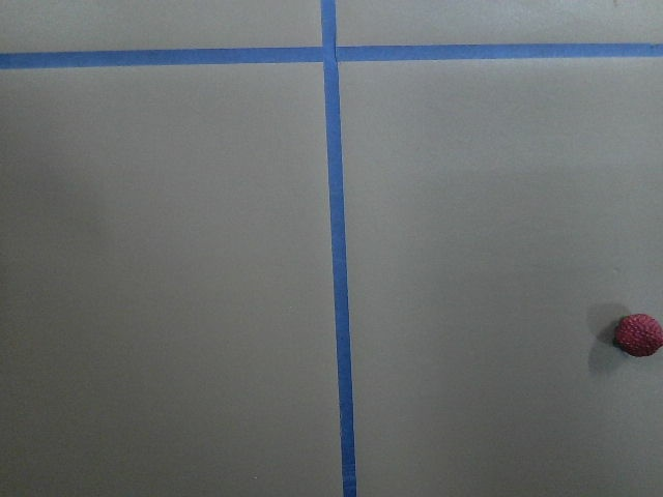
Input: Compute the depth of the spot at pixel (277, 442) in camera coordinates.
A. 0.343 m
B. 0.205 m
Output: A.
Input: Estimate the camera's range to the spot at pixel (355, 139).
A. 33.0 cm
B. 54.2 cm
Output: A.
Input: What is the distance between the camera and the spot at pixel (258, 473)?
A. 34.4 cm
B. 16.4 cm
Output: A.
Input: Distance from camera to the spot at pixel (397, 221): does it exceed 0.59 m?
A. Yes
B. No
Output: B.
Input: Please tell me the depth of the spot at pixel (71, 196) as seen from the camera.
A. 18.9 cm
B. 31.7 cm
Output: B.
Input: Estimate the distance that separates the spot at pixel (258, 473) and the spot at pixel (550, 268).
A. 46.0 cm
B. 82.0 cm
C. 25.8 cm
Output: C.
